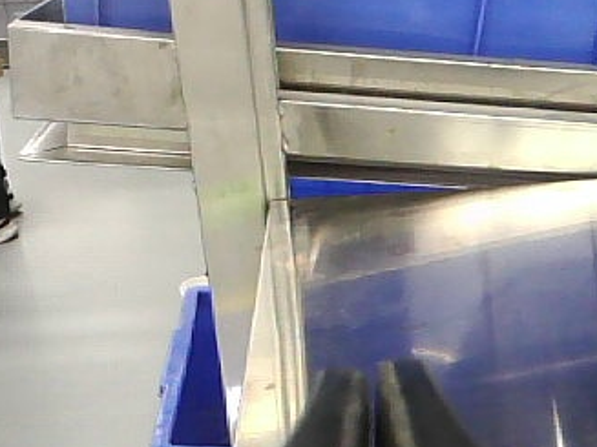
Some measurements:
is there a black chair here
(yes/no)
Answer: no
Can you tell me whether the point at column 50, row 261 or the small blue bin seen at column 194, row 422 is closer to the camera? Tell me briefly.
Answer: It's the small blue bin seen at column 194, row 422.
